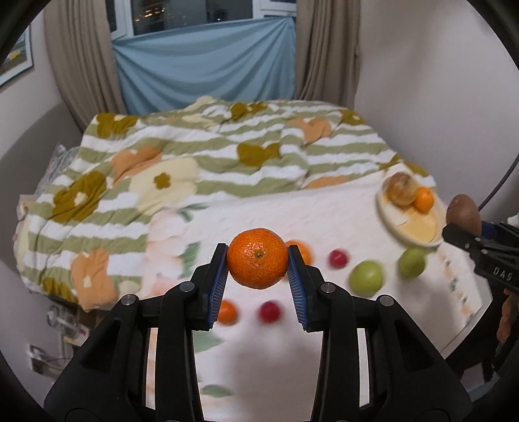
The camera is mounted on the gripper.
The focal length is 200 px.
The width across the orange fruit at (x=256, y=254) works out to thirty-two millimetres.
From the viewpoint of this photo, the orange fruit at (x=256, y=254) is ninety-seven millimetres away.
